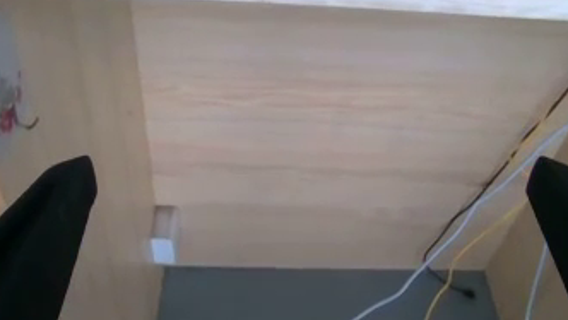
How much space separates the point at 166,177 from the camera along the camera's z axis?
1.09 metres

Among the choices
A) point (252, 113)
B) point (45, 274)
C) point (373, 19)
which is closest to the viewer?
point (45, 274)

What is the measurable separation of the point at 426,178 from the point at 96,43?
2.387ft

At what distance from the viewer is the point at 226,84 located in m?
0.95

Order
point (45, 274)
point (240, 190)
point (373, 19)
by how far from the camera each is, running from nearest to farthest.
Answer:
point (45, 274) < point (373, 19) < point (240, 190)

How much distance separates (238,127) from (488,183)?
1.730 ft

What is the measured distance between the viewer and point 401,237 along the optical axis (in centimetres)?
126.2

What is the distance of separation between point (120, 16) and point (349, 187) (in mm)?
571

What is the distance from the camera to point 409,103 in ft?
3.28

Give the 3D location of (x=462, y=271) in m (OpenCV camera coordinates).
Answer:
(0.434, 0.270, 1.359)

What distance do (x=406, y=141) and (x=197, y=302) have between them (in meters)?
0.58

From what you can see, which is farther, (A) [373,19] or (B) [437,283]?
(B) [437,283]

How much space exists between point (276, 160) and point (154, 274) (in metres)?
0.36

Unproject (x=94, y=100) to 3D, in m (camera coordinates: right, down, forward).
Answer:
(-0.203, -0.064, 0.610)

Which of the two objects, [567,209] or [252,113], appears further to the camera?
[252,113]

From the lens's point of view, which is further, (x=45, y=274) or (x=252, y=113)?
(x=252, y=113)

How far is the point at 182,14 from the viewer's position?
2.804 feet

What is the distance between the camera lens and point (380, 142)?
1062 mm

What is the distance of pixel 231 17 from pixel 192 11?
59 mm

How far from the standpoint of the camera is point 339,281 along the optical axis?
4.326 ft

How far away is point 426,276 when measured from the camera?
1.34m

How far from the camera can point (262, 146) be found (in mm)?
1053

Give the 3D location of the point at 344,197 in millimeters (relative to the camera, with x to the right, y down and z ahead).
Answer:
(126, 78, 1162)
